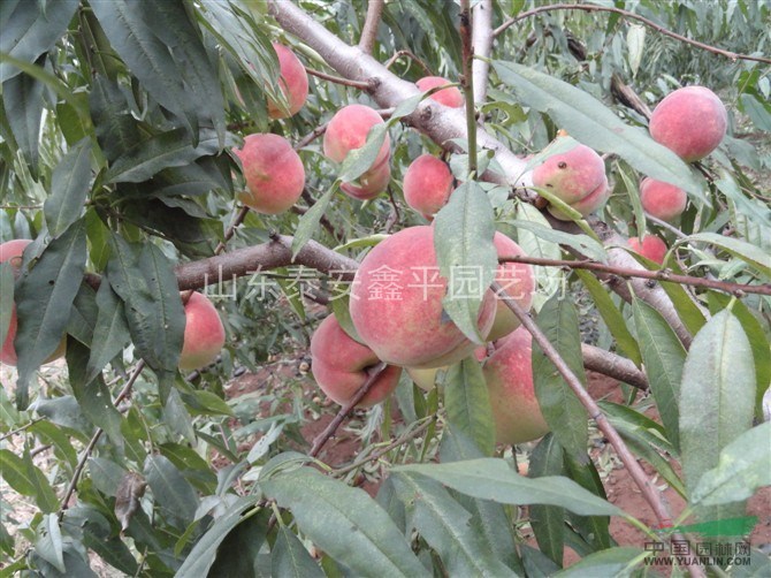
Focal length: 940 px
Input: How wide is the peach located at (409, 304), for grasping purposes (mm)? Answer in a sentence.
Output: The peach located at (409, 304) is approximately 77 millimeters in width.
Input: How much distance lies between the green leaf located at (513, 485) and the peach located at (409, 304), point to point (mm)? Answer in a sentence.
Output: The distance from the green leaf located at (513, 485) to the peach located at (409, 304) is 140 millimeters.
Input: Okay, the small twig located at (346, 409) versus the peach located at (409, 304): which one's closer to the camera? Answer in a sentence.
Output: Between the small twig located at (346, 409) and the peach located at (409, 304), the one closer to the camera is the peach.
